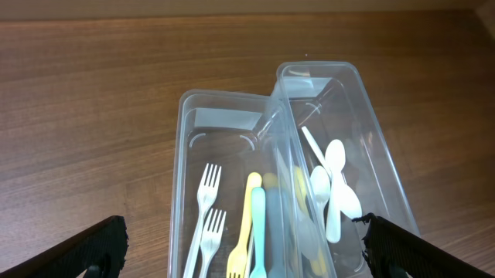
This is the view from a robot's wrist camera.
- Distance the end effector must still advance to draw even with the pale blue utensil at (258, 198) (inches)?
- 8.3 inches.
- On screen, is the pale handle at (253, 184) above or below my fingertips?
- Above.
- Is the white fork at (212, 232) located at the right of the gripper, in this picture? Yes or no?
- No.
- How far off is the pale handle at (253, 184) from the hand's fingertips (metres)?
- 0.275 metres.
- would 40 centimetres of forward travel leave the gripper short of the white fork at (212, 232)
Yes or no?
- No.
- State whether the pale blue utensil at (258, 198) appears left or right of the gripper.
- Right.
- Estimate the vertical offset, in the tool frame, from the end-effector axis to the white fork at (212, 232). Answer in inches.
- Down: 7.4 inches.
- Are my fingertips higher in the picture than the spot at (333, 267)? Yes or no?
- Yes.
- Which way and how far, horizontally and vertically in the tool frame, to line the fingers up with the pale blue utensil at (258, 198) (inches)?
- Right: 0.6 inches; down: 6.2 inches.
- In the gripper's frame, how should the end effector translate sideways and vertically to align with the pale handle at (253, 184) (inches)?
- Right: 0.3 inches; down: 5.8 inches.
